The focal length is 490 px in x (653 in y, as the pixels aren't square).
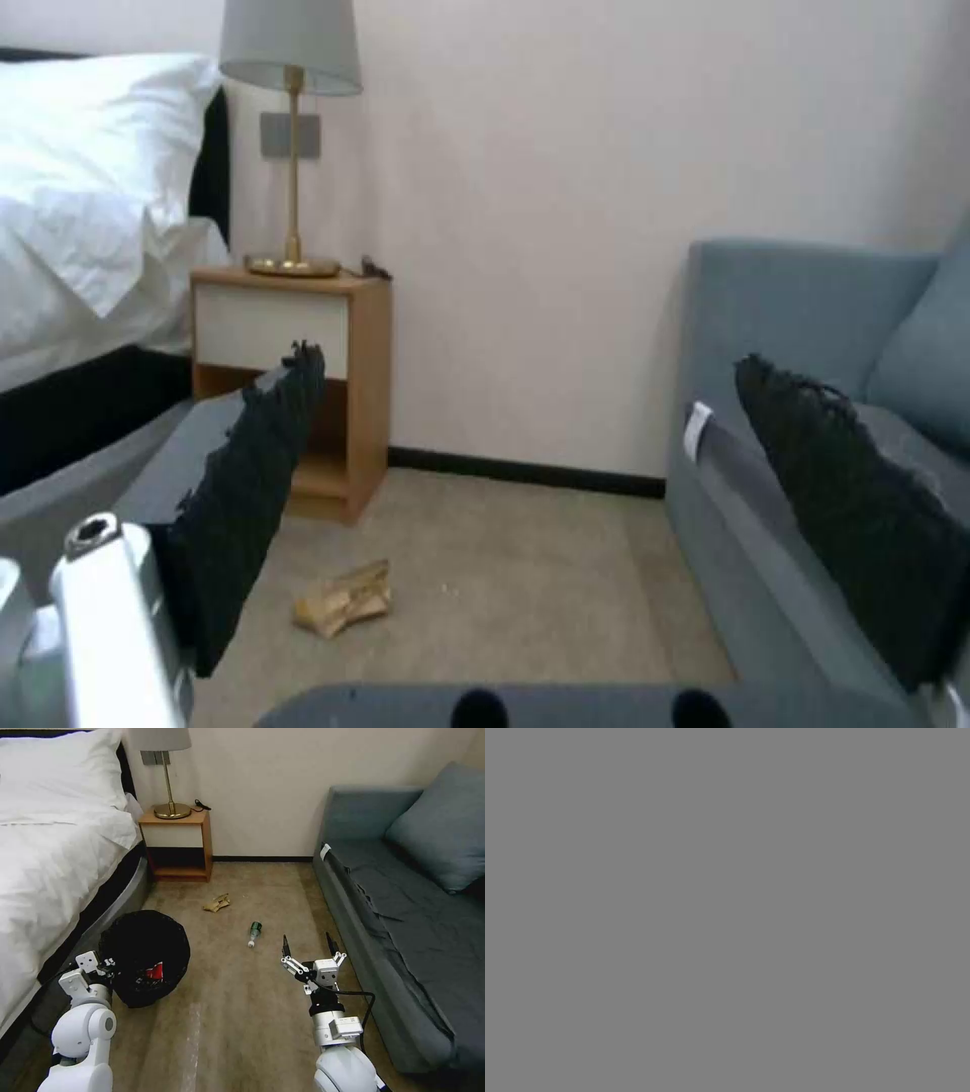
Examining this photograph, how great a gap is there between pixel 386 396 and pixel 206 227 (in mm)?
602

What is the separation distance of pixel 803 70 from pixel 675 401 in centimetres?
71.0

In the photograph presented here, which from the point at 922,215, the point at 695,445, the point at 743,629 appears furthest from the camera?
the point at 922,215

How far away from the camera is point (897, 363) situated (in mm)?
1038

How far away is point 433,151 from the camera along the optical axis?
136.7 centimetres

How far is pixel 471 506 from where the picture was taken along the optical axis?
1.31m

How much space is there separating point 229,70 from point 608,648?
1.24 m

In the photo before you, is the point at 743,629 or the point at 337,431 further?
the point at 337,431

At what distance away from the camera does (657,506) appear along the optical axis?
4.527 ft

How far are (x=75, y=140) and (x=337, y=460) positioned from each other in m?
0.81

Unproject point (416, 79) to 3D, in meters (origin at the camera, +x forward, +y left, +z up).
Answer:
(1.346, 0.190, 0.592)

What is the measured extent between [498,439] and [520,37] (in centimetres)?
84.0

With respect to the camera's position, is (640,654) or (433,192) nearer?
(640,654)

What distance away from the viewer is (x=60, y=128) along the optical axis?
112.1 centimetres

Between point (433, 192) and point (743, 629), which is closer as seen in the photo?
point (743, 629)

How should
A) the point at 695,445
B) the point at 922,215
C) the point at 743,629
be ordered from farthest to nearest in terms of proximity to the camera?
the point at 922,215 → the point at 695,445 → the point at 743,629

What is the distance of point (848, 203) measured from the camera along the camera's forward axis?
126.8cm

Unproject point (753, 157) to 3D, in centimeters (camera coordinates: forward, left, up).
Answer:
(127.8, -70.5, 41.0)

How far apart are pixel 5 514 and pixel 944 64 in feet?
6.77

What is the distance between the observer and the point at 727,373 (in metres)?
1.17

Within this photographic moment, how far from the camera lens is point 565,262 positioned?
136.9cm

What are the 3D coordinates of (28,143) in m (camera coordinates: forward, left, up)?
(1.098, 1.034, 0.376)

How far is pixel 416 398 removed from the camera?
1464 millimetres
